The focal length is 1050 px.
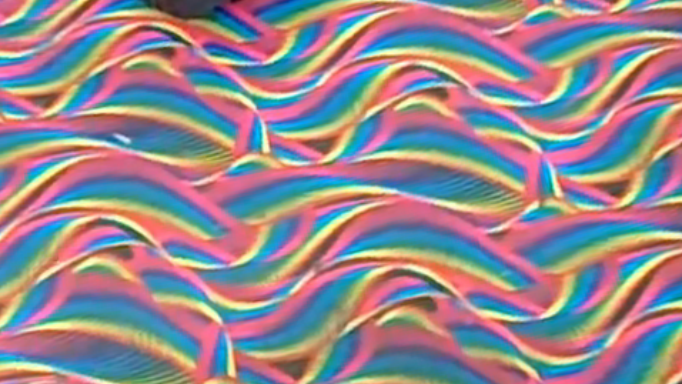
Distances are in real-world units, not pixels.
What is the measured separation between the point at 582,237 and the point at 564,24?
0.281 ft

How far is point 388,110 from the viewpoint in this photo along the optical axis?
15.16 inches

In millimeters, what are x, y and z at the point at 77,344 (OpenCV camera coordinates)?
(-85, 49, 332)

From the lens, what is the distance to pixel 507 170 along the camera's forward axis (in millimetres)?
379

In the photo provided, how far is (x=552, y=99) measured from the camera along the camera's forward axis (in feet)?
1.296

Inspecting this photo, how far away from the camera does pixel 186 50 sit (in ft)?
1.260

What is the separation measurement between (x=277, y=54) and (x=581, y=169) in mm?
114

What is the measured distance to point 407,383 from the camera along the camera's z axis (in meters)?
0.341

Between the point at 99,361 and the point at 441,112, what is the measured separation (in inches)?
5.94

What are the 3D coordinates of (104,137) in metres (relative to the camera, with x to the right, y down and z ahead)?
(-0.083, -0.019, 0.362)

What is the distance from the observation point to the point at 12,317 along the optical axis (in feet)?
1.093

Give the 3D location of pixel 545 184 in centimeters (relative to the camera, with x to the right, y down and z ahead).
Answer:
(6.9, -0.3, 37.9)

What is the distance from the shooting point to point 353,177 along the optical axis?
1.210ft

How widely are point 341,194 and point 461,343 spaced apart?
6.2 cm

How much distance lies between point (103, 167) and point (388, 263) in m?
0.102

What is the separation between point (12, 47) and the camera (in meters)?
0.376

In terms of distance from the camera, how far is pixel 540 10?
409 millimetres
